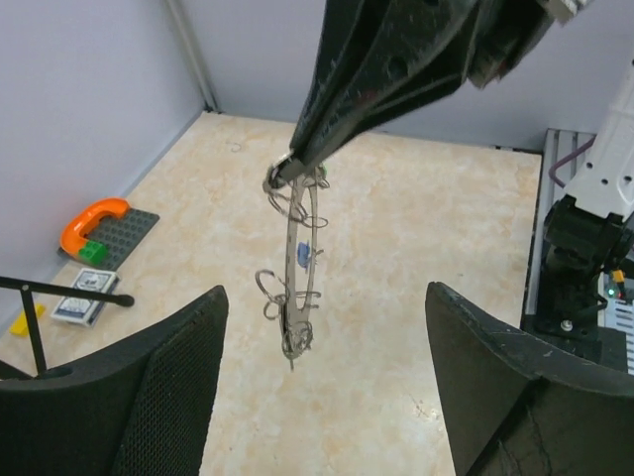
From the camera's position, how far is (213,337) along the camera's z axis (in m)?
0.12

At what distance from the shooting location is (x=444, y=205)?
682 mm

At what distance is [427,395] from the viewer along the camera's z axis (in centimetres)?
49.6

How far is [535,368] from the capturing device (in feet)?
0.25

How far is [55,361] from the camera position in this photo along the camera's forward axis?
0.61 metres

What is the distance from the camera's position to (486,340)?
0.308 ft

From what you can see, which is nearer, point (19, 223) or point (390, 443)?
point (390, 443)

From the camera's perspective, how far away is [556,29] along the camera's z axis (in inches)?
24.64

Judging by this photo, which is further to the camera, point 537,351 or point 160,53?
point 160,53

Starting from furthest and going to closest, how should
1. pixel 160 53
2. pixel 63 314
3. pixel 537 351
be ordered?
1. pixel 160 53
2. pixel 63 314
3. pixel 537 351

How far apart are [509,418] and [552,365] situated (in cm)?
1.3

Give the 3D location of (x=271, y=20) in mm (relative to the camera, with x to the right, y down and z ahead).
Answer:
(-84, -406, 798)

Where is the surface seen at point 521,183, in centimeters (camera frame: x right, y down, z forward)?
(33.4, -8.8, 68.6)

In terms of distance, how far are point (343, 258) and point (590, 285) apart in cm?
33.0

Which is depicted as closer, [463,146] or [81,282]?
[81,282]

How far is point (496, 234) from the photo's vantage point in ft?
2.06

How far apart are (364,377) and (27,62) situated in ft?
2.17

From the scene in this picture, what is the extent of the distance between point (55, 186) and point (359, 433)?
62.3 centimetres

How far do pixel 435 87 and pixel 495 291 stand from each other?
45.2 centimetres

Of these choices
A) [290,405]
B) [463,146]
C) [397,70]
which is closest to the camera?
[397,70]

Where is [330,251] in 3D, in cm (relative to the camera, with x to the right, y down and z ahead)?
(2.1, 2.1, 65.7)

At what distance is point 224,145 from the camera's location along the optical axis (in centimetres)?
87.8

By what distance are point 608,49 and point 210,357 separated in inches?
29.55
